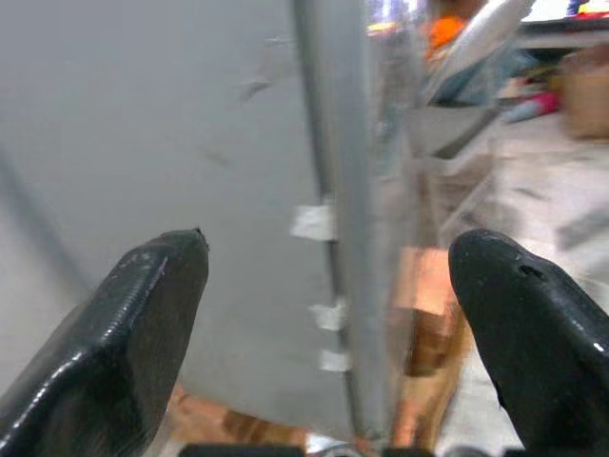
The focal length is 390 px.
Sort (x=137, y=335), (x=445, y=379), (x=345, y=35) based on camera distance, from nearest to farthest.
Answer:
(x=137, y=335)
(x=345, y=35)
(x=445, y=379)

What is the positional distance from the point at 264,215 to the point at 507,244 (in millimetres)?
277

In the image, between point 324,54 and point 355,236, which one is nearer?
point 324,54

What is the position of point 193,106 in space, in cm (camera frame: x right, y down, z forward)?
(-8.8, -9.4, 30.2)

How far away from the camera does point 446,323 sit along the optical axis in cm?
85.6

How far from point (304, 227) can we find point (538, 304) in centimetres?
28.0

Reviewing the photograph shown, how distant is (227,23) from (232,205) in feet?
0.50

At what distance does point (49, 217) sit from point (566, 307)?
58.6 centimetres

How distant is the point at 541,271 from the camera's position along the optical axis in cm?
7.2

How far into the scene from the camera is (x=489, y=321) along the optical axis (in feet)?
0.28

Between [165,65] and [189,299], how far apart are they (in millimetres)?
256

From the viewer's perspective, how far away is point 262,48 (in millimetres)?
255

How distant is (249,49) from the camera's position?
0.848ft

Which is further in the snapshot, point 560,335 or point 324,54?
point 324,54

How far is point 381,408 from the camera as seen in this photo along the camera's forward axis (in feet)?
1.77

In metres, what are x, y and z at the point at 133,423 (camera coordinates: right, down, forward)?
(-0.029, 0.033, 0.064)

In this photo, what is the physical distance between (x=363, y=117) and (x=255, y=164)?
9.5 centimetres

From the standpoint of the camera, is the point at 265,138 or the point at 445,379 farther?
the point at 445,379

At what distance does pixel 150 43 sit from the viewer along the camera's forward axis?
283 millimetres

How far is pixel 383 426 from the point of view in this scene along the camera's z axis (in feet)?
1.90

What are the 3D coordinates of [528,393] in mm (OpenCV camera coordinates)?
(41, 31, 72)

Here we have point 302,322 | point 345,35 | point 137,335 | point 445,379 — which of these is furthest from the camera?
point 445,379

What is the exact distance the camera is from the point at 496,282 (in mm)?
81
